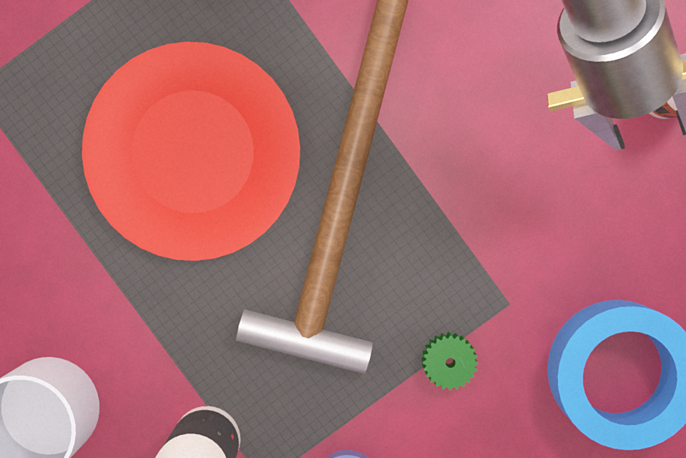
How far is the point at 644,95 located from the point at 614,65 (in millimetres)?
36

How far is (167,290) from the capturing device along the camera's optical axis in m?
1.000

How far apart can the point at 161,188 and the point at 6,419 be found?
0.235 m

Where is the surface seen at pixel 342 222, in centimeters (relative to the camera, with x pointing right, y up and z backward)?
(0.0, 0.6, -97.3)

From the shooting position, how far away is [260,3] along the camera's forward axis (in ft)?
3.243

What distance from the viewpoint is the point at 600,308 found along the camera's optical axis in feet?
3.193

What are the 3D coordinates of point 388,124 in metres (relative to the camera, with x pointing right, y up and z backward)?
(0.038, 0.087, -0.994)

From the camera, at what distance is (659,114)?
97.3 cm

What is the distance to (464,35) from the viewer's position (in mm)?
990

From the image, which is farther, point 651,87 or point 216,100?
point 216,100

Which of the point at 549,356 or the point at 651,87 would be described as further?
the point at 549,356

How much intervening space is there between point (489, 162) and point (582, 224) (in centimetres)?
9.4

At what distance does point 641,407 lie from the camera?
1.000 meters

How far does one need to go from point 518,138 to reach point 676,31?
0.158 meters

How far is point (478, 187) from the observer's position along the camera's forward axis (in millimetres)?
997

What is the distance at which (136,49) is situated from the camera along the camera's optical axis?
990mm

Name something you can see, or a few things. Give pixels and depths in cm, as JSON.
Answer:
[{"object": "plate", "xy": [191, 151], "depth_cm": 99.0}, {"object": "gear", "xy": [454, 369], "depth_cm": 98.3}]
